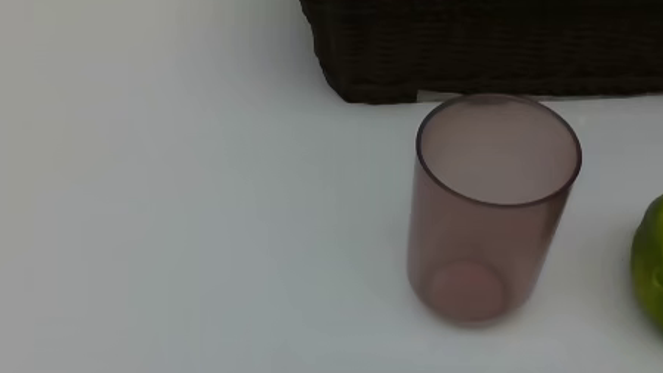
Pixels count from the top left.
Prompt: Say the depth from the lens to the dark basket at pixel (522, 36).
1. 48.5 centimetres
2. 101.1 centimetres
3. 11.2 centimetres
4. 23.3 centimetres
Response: 1. 48.5 centimetres

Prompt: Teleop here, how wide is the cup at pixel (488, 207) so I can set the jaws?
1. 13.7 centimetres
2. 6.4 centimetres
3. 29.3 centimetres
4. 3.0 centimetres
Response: 2. 6.4 centimetres

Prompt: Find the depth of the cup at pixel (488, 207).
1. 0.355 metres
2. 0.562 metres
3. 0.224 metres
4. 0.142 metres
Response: 1. 0.355 metres

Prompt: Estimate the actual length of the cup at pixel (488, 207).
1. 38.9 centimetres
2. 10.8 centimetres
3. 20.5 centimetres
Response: 2. 10.8 centimetres

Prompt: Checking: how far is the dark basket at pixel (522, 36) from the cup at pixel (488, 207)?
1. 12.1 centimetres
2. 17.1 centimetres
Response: 2. 17.1 centimetres

